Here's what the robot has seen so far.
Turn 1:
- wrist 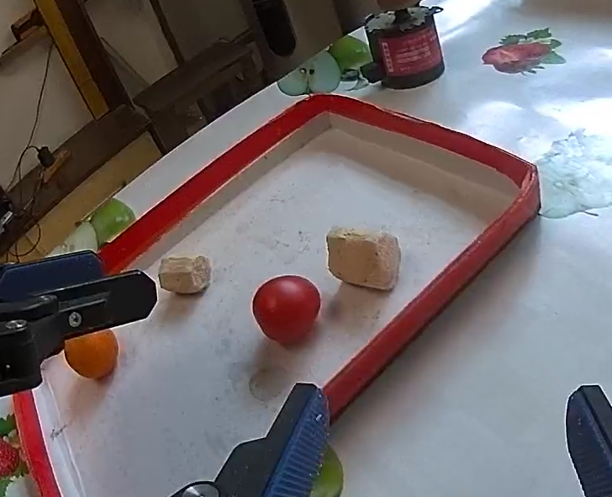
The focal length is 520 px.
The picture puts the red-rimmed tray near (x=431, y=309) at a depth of twenty-three centimetres.
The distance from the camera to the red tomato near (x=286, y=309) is twenty-five centimetres.
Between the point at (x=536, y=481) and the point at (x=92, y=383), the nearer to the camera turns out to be the point at (x=536, y=481).
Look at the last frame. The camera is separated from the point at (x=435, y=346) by twenty-three centimetres.
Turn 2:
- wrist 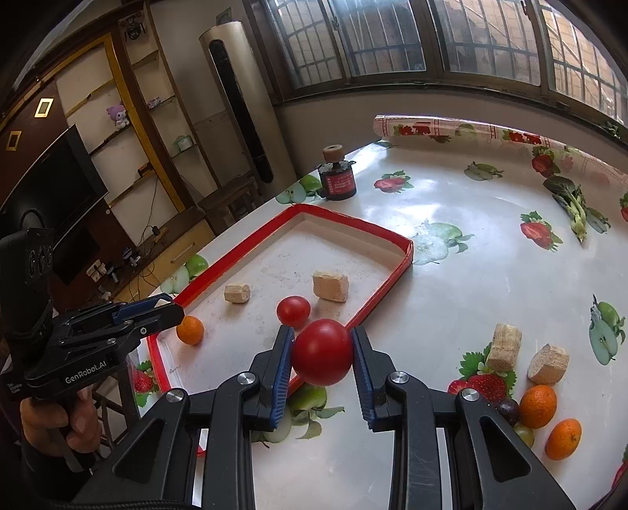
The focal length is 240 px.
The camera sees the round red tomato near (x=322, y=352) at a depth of ten centimetres.
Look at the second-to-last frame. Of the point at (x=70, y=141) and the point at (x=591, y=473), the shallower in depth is the point at (x=591, y=473).
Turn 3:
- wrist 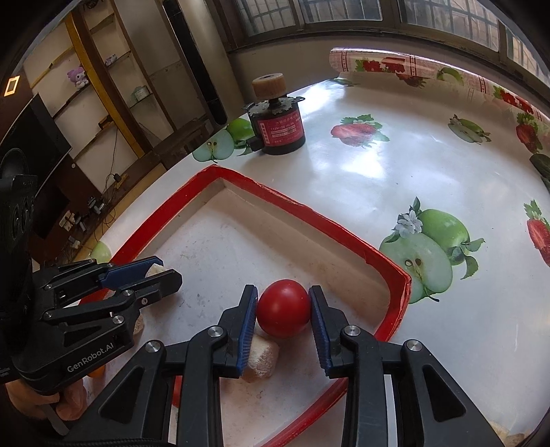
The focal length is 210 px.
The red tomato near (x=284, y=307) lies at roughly ten centimetres from the camera.
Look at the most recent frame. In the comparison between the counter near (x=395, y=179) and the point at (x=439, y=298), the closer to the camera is the point at (x=439, y=298).
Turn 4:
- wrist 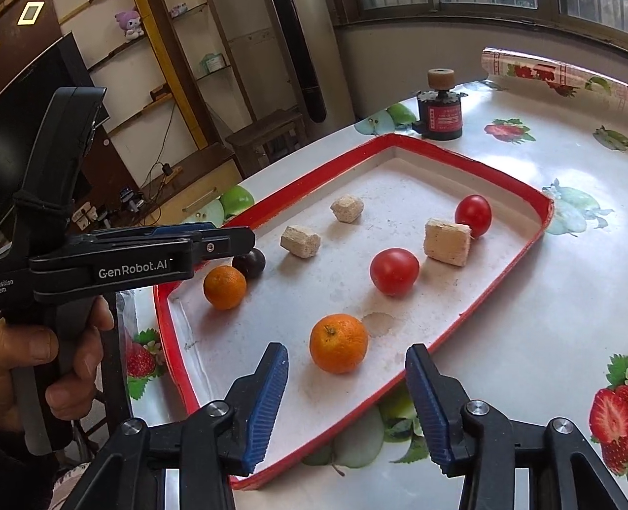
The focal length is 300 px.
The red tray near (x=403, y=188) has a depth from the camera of twenty-nine centimetres.
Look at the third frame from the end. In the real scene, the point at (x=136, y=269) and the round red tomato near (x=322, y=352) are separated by one hundred eighty-seven centimetres, point to point.
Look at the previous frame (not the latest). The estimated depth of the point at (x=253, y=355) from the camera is nine centimetres.
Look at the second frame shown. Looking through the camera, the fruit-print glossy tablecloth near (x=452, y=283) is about twenty-three centimetres away.
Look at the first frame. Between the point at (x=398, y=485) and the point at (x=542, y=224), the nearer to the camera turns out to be the point at (x=398, y=485).
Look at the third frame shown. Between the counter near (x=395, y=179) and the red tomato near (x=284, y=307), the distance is sixteen centimetres.
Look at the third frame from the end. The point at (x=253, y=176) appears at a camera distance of two hundred four centimetres.
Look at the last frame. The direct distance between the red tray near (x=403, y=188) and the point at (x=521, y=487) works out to twenty-seven centimetres.
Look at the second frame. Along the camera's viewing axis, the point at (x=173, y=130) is one hundred forty-seven centimetres out.
